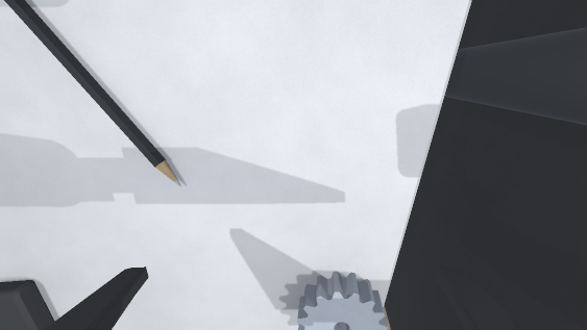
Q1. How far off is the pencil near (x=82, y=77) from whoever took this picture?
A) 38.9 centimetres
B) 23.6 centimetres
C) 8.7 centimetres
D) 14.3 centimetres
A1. D

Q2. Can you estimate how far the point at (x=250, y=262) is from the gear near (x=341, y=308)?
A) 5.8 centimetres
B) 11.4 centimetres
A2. A

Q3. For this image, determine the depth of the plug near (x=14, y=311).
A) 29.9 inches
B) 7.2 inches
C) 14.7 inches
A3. B

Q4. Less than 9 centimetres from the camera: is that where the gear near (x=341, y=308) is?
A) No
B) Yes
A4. A

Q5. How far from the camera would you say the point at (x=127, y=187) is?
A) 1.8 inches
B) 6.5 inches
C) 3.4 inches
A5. B

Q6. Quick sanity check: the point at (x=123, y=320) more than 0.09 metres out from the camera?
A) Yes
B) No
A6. A

